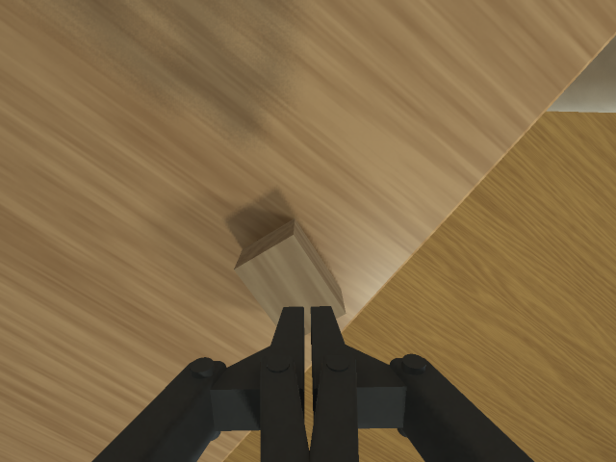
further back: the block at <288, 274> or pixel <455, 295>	pixel <455, 295>
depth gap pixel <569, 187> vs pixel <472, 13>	82.9 centimetres
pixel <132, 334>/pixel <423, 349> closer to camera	pixel <132, 334>
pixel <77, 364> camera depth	19.1 centimetres
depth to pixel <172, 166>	15.9 centimetres
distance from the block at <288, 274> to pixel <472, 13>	12.4 centimetres
